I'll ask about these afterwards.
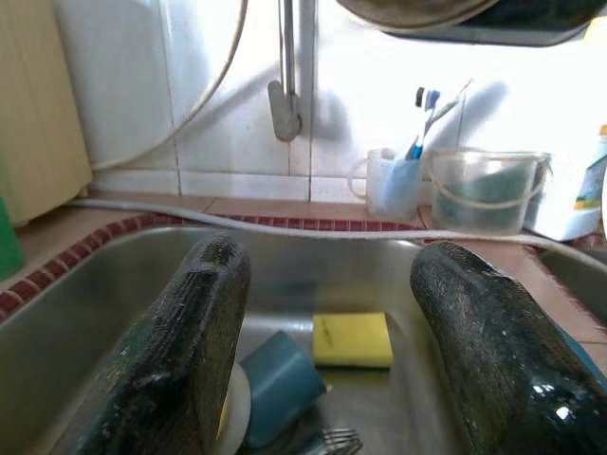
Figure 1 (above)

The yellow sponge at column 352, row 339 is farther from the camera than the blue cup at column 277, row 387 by 9.9 centimetres.
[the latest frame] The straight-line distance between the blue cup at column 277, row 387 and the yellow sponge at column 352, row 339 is 13.0 centimetres.
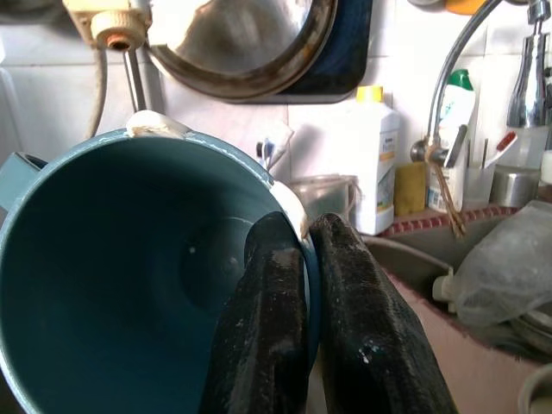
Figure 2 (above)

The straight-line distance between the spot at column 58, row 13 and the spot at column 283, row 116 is 31.4 centimetres.
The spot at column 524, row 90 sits 44.7 centimetres from the camera.
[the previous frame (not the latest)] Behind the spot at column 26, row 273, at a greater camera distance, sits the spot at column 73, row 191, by 12.6 centimetres.
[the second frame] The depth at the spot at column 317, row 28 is 45.3 centimetres.
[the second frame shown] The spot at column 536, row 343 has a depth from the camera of 50.7 centimetres.
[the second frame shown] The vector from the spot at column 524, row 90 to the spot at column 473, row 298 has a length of 30.9 centimetres.
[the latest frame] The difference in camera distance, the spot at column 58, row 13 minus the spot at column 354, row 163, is -11.8 centimetres.
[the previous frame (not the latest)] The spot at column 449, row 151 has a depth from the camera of 45.9 centimetres.
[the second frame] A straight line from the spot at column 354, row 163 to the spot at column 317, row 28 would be 19.4 centimetres long.
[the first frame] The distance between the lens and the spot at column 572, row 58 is 39.5 centimetres.
